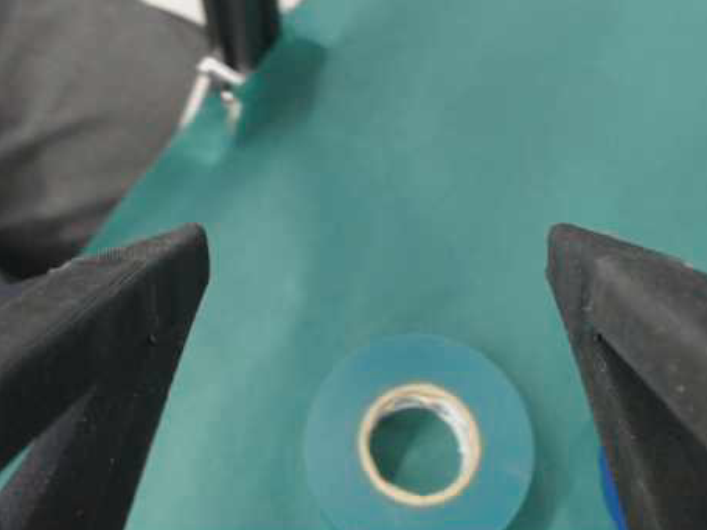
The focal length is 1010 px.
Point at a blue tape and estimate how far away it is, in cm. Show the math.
Location: (389, 364)
Endpoints: (305, 437), (532, 437)
Span in pixels = 532 − 305 = 227 px
Physical span ≈ 6.9 cm
Distance = focal length × physical span / span in pixels = 1010 × 6.9 / 227 = 30.7 cm
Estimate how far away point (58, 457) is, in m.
0.12
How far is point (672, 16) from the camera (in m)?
0.40
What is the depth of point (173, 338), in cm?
14.1
